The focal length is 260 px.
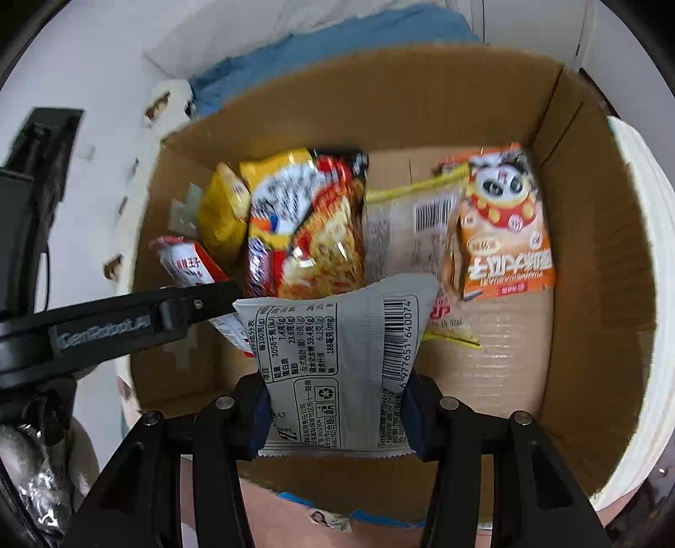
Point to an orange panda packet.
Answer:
(501,224)

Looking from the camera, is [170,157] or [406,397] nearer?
[406,397]

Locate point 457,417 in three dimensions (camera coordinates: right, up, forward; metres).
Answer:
(0.036, -0.039, 0.065)

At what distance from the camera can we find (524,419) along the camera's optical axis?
0.059 meters

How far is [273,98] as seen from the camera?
0.123 meters

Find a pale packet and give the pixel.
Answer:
(404, 228)

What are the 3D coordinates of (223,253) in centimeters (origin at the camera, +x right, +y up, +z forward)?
(-9.5, 2.8, 20.6)

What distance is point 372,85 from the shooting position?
113 millimetres

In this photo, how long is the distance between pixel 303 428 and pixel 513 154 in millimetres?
214

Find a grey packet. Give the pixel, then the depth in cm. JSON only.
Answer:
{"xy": [338, 363], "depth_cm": 8.7}

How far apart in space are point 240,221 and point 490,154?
0.198 m

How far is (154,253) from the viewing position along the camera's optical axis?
0.545 feet

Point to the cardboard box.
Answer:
(598,295)

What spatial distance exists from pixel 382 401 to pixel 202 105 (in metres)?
1.250

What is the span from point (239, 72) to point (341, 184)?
3.748 ft

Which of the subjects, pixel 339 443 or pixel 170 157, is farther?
pixel 170 157

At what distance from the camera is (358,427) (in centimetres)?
9.2

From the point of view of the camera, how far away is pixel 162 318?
0.102m

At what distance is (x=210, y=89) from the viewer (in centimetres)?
82.4

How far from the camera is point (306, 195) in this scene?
177 millimetres

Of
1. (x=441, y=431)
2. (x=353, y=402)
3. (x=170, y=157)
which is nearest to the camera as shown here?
(x=441, y=431)
